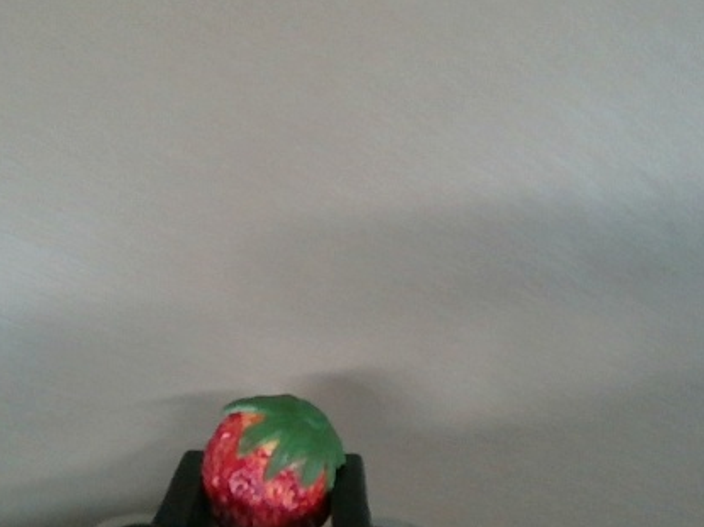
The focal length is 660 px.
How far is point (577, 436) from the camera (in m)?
0.181
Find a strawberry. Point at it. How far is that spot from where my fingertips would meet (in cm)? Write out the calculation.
Where the fingertips would meet: at (271, 516), depth ≈ 16.4 cm
Strawberry: at (275, 454), depth ≈ 13.3 cm
Forward = object depth − fingertip depth = 13.3 − 16.4 = -3.1 cm
Right of the fingertips ≈ 0.3 cm
Down from the fingertips ≈ -2.4 cm
Distance = √(forward² + right² + down²) = √((-3.1)² + 0.3² + (-2.4)²) = 3.9 cm
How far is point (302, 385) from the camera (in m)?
0.179
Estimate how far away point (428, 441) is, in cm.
18.0
